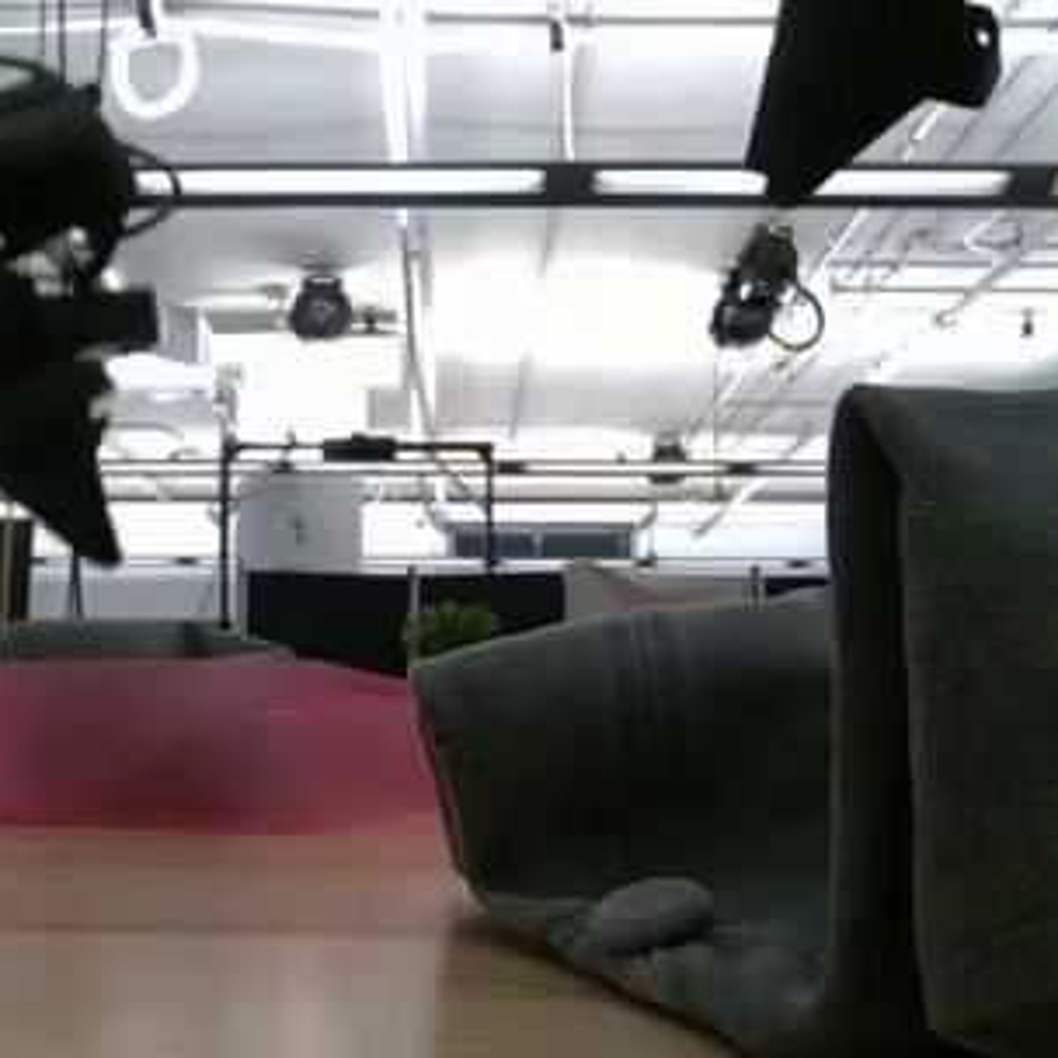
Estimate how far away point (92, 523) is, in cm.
55.9
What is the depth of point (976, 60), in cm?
39.7
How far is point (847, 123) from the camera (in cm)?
37.3
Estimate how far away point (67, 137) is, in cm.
54.6
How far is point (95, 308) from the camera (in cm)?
54.9
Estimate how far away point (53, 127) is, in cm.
54.4
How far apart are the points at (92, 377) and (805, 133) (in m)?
0.297
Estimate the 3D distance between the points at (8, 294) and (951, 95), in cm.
41.1
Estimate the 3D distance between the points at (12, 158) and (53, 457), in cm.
13.9
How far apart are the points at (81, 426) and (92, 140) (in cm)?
14.6
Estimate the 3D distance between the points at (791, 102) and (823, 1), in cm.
2.9
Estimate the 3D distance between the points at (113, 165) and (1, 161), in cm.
5.6
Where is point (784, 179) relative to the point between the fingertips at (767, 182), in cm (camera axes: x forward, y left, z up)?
0.8, -0.8, 0.4
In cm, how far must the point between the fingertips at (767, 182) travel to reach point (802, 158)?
1.8
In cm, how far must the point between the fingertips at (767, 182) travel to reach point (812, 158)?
2.0
